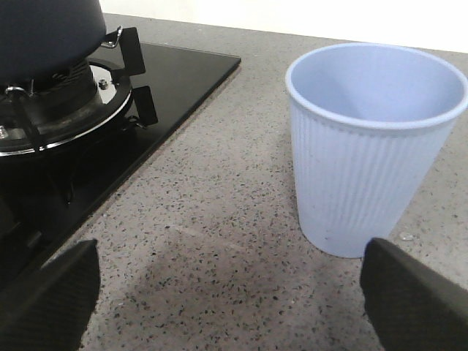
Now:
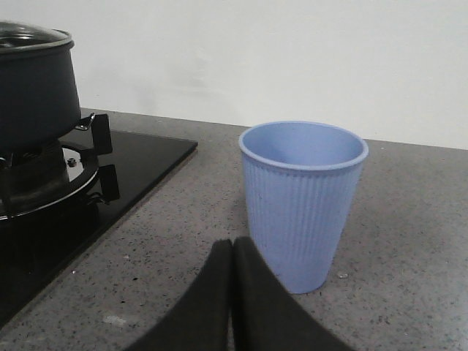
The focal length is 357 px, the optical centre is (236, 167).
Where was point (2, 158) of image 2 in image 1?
[19, 88]
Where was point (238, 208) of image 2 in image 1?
[285, 144]
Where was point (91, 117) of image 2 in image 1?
[118, 31]
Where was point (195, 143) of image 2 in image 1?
[238, 59]
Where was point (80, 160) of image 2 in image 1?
[111, 82]
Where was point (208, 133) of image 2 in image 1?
[254, 45]
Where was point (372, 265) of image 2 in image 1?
[445, 225]
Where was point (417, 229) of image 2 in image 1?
out of view
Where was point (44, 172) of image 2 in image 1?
[73, 98]
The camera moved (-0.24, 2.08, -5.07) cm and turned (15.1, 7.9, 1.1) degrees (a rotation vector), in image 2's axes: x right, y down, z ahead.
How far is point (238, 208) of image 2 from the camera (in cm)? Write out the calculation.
Match in image 1: (285, 144)
Lens distortion: small
Corrected for the turn = (285, 144) rotated by (-15.1, -7.9, -1.1) degrees = (236, 239)
Parallax in y = 239 - 208 = 31 px
Pixels from centre = 239 - 167 = 72 px
Depth = (focal length · move down - pixels from centre · move ahead) / parallax = (357 · 2.08 - 72 · (-5.07)) / 31 = (742.56 - (-365.04)) / 31 = 1107.6 / 31 = 35.7 cm
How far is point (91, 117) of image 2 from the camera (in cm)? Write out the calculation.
Match in image 1: (118, 31)
Lens distortion: small
Corrected for the turn = (118, 31) rotated by (-15.1, -7.9, -1.1) degrees = (68, 129)
Parallax in x = 68 - 91 = -23 px
Pixels from centre = 68 - 236 = -168 px
Depth = (focal length · move right - pixels from centre · move ahead) / parallax = (357 · (-0.24) - (-168) · (-5.07)) / (-23) = (-85.68 - 851.76) / (-23) = -937.44 / (-23) = 40.8 cm
